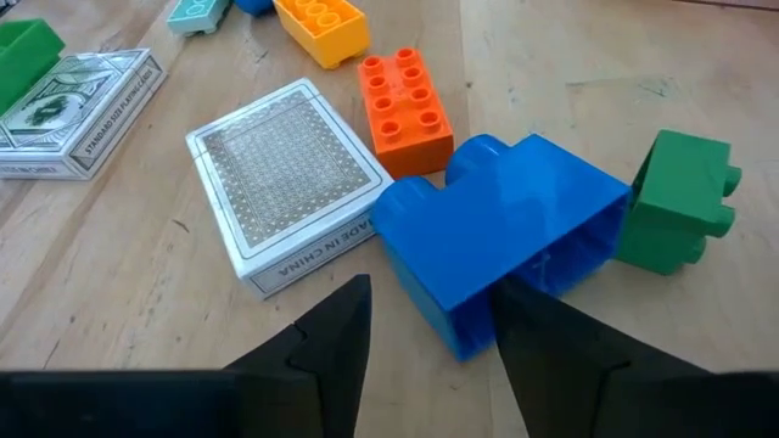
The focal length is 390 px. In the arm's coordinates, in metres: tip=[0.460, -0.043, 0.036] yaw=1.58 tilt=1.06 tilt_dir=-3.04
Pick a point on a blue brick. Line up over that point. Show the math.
Blue brick: pixel (511, 243)
Spot straight below the gripper: (429, 287)
Error right in the image ≈ 0.024 m
Error up in the image ≈ 0.010 m
Image right, in the arm's axes = (cos(yaw), sin(yaw)) = (cos(1.58), sin(1.58)) = (-0.009, 1.000)
Image up, in the arm's axes = (-sin(yaw), cos(yaw)) = (-1.000, -0.009)
Move = error right × image right + error up × image up = 0.024 × (-0.009, 1.000) + 0.010 × (-1.000, -0.009) = (-0.010, 0.024) m
Goal = tip + move = (0.460, -0.043) + (-0.010, 0.024) = (0.450, -0.019) m
Distance to move = √((-0.010)² + 0.024²) = 0.026 m
Lined up to begin with (within 0.02 m)? 0.026 ≥ 0.02, so no
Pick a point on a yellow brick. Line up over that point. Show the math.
Yellow brick: pixel (319, 28)
Spot straight below the gripper: (429, 287)
Error right in the image ≈ -0.052 m
Error up in the image ≈ 0.175 m
Image right, in the arm's axes = (cos(yaw), sin(yaw)) = (cos(1.58), sin(1.58)) = (-0.009, 1.000)
Image up, in the arm's axes = (-sin(yaw), cos(yaw)) = (-1.000, -0.009)
Move = error right × image right + error up × image up = -0.052 × (-0.009, 1.000) + 0.175 × (-1.000, -0.009) = (-0.175, -0.054) m
Goal = tip + move = (0.460, -0.043) + (-0.175, -0.054) = (0.285, -0.097) m
Distance to move = √((-0.175)² + (-0.054)²) = 0.183 m
Lined up to begin with (within 0.02 m)? 0.183 ≥ 0.02, so no
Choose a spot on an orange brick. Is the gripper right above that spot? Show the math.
Orange brick: pixel (405, 94)
Spot straight below the gripper: (429, 287)
Error right in the image ≈ -0.004 m
Error up in the image ≈ 0.099 m
Image right, in the arm's axes = (cos(yaw), sin(yaw)) = (cos(1.58), sin(1.58)) = (-0.009, 1.000)
Image up, in the arm's axes = (-sin(yaw), cos(yaw)) = (-1.000, -0.009)
Move = error right × image right + error up × image up = -0.004 × (-0.009, 1.000) + 0.099 × (-1.000, -0.009) = (-0.099, -0.005) m
Goal = tip + move = (0.460, -0.043) + (-0.099, -0.005) = (0.361, -0.048) m
Distance to move = √((-0.099)² + (-0.005)²) = 0.099 m
Lined up (within 0.02 m)? 0.099 ≥ 0.02, so no
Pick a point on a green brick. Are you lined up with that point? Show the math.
Green brick: pixel (682, 200)
Spot straight below the gripper: (429, 287)
Error right in the image ≈ 0.073 m
Error up in the image ≈ 0.019 m
Image right, in the arm's axes = (cos(yaw), sin(yaw)) = (cos(1.58), sin(1.58)) = (-0.009, 1.000)
Image up, in the arm's axes = (-sin(yaw), cos(yaw)) = (-1.000, -0.009)
Move = error right × image right + error up × image up = 0.073 × (-0.009, 1.000) + 0.019 × (-1.000, -0.009) = (-0.020, 0.073) m
Goal = tip + move = (0.460, -0.043) + (-0.020, 0.073) = (0.440, 0.030) m
Distance to move = √((-0.020)² + 0.073²) = 0.076 m
Lined up (within 0.02 m)? 0.076 ≥ 0.02, so no
